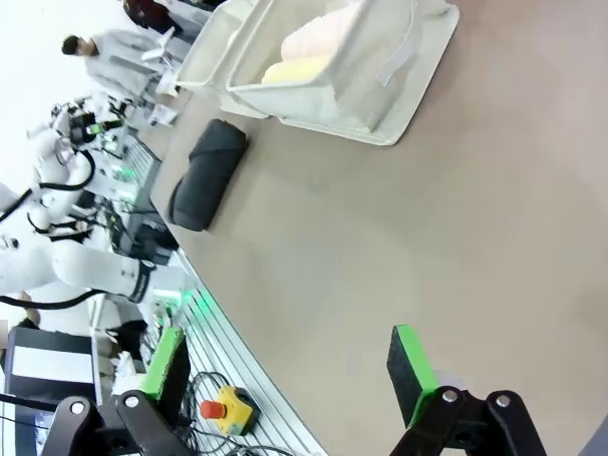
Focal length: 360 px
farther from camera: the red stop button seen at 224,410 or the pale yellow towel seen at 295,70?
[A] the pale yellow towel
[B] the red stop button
[B]

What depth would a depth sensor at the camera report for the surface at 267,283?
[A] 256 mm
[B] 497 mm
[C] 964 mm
[B]

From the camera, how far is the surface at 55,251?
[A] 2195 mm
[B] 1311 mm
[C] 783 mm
[C]

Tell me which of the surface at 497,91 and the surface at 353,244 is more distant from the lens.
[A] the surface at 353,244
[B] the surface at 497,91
[A]

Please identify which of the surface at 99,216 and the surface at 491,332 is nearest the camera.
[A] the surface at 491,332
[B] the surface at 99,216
[A]

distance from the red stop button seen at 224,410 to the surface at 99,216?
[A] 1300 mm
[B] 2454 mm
[B]

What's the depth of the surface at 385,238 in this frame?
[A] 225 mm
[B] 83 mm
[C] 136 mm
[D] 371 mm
[D]

